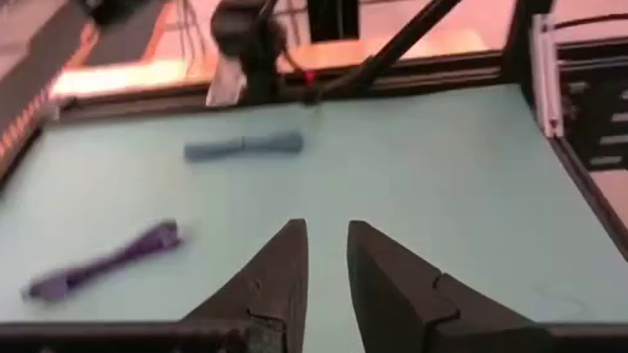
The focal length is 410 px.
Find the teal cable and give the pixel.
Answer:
(244, 146)

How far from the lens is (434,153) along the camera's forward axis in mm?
528

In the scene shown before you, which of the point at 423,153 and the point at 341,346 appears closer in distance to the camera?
the point at 341,346

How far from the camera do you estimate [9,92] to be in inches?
92.11

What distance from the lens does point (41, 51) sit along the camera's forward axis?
8.797ft

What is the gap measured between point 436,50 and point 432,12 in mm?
113

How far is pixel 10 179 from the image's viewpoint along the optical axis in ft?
1.867

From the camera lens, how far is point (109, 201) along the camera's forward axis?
0.521 metres

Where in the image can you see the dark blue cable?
[103,266]

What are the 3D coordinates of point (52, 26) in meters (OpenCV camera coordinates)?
(-1.997, -1.151, 2.984)

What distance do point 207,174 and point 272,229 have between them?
5.13 inches

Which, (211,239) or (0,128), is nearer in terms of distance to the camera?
(211,239)

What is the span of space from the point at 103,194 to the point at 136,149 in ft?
0.293

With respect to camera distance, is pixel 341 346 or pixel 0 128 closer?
pixel 341 346

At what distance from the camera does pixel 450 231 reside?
1.467ft

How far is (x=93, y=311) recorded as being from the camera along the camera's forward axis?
0.423 meters

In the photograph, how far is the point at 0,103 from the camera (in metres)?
2.254

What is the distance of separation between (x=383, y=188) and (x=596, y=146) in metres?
0.434

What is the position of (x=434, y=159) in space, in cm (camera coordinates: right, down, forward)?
(14.9, -2.2, 52.1)
